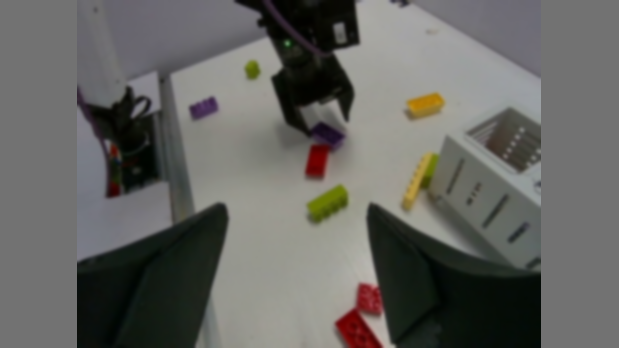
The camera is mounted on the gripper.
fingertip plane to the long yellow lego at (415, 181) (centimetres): 18
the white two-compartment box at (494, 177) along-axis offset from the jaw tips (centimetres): 11
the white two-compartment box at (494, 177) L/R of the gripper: right
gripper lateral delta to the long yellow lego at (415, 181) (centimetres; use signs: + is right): 16
